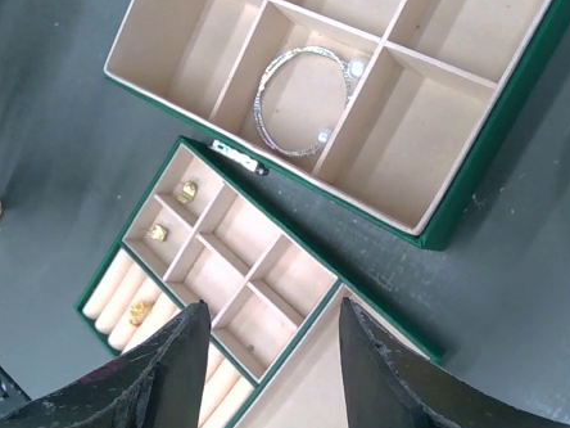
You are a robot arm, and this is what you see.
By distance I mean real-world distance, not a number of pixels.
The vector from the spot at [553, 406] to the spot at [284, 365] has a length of 0.146m.
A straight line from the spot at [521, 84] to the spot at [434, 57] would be 0.064m long.
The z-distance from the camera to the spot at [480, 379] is 0.266m.
